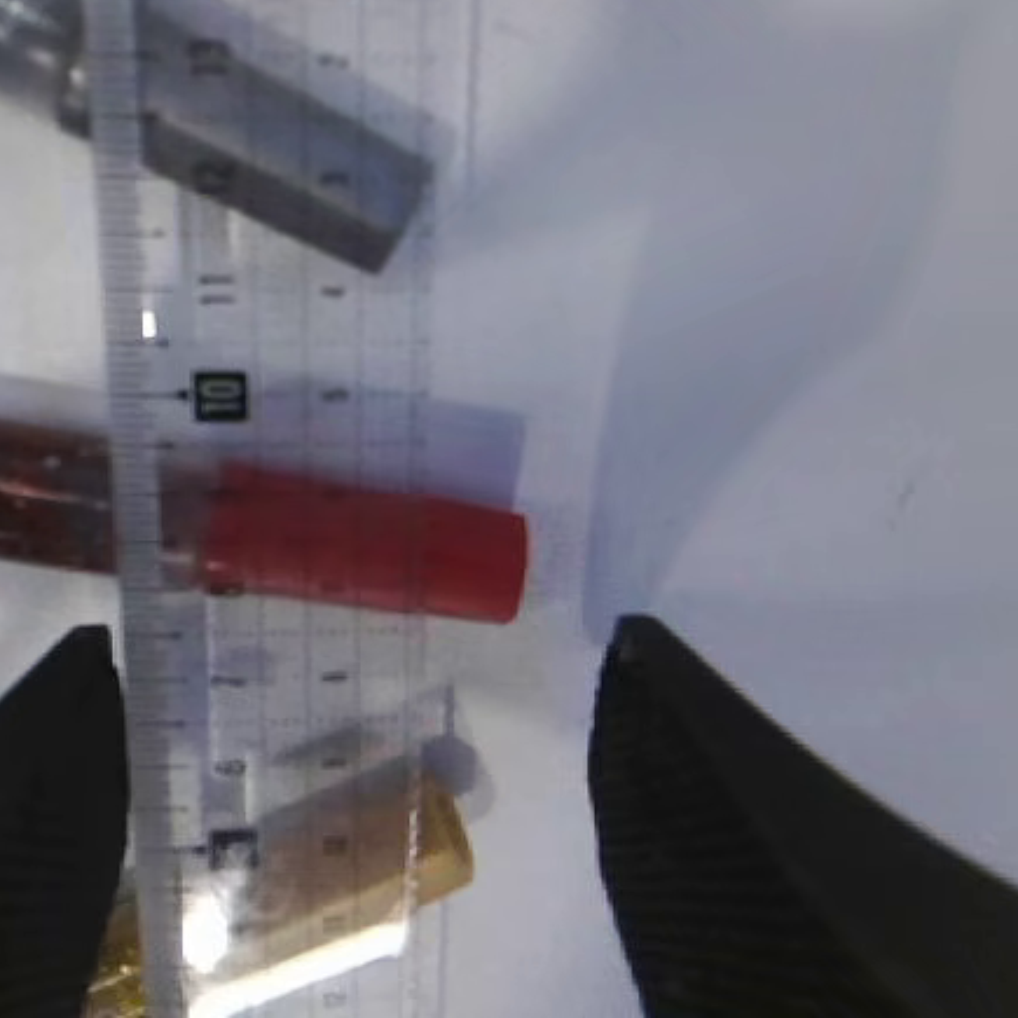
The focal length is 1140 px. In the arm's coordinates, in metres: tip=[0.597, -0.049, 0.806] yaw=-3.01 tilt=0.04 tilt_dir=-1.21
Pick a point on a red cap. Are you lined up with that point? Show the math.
Red cap: at (361, 553)
Where the gripper would land: (355, 654)
Error right in the image ≈ 0.000 m
Error up in the image ≈ 0.011 m
Image right, in the arm's axes = (cos(yaw), sin(yaw)) = (cos(-3.01), sin(-3.01)) = (-0.991, -0.131)
Image up, in the arm's axes = (-sin(yaw), cos(yaw)) = (0.131, -0.991)
Move = error right × image right + error up × image up = 0.000 × (-0.991, -0.131) + 0.011 × (0.131, -0.991) = (0.001, -0.011) m
Target = tip + move = (0.597, -0.049) + (0.001, -0.011) = (0.598, -0.060) m
Length of the move = √(0.001² + (-0.011)²) = 0.011 m
Lined up (within 0.02 m)? 0.011 < 0.02, so yes
